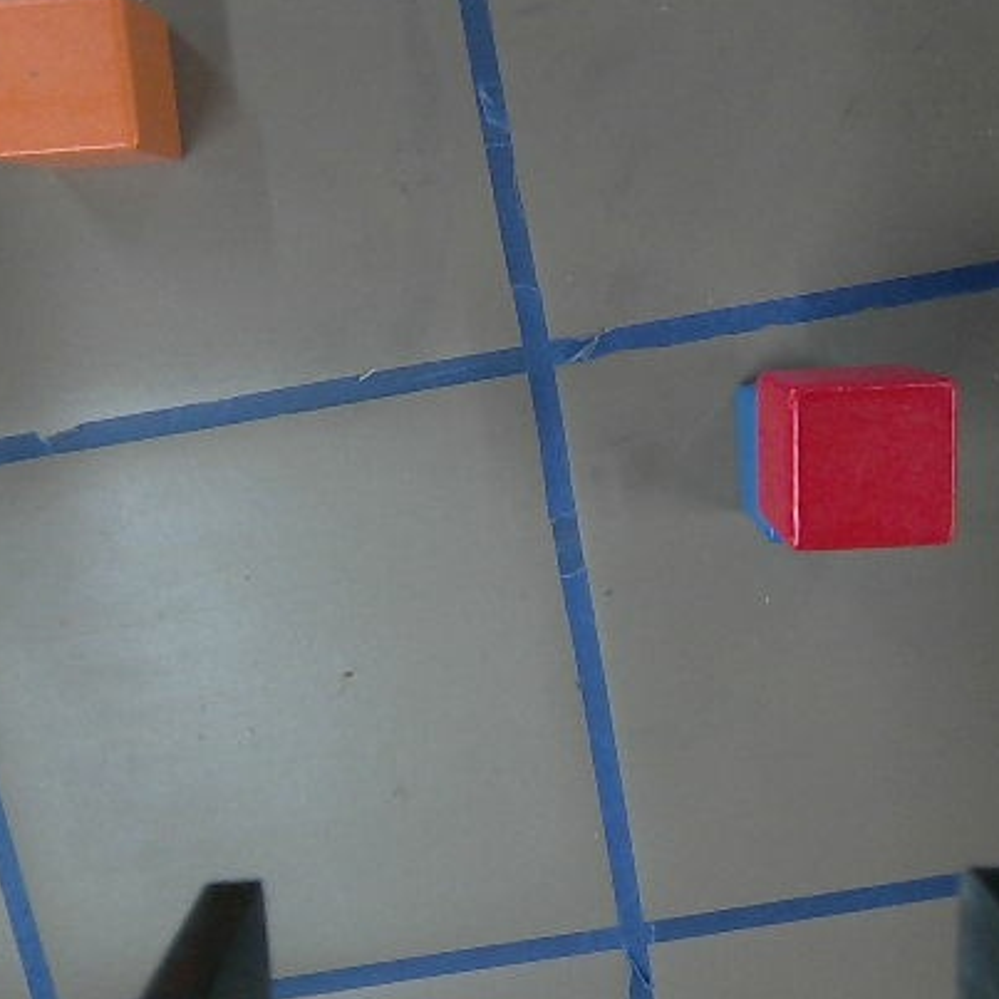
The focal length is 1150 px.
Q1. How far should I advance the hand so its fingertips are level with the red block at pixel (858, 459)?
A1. about 178 mm

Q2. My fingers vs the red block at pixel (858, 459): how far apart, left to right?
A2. 86 mm to the right

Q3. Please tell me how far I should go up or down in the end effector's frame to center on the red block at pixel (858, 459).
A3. 50 mm up

